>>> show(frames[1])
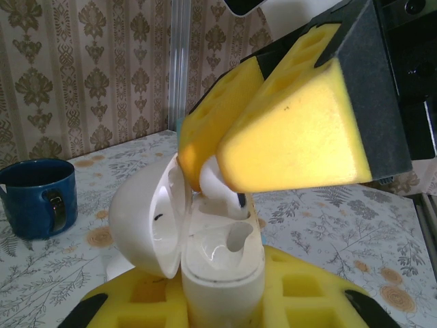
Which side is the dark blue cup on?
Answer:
left
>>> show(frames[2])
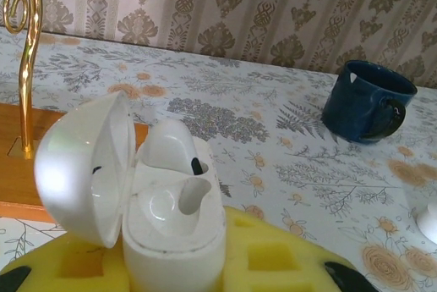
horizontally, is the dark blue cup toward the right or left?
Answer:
right
